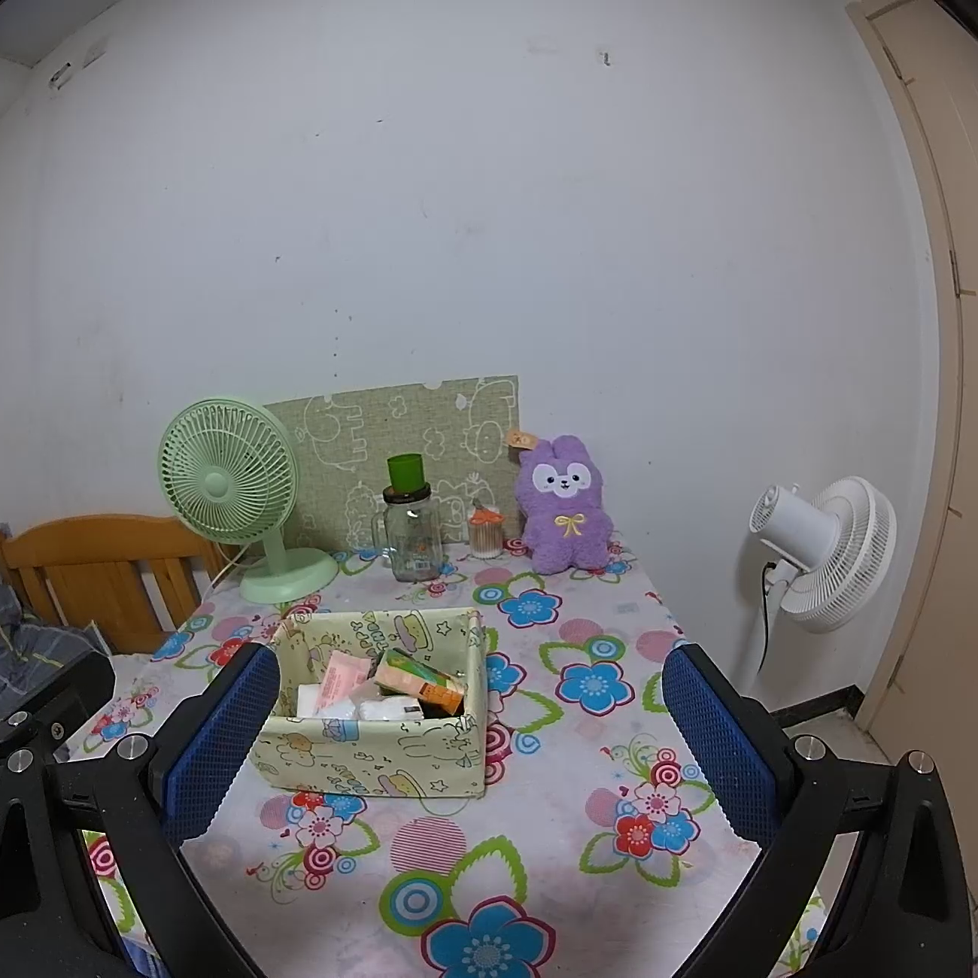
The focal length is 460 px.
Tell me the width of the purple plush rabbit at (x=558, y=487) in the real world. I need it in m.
0.126 meters.
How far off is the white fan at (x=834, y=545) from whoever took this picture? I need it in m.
0.608 meters.
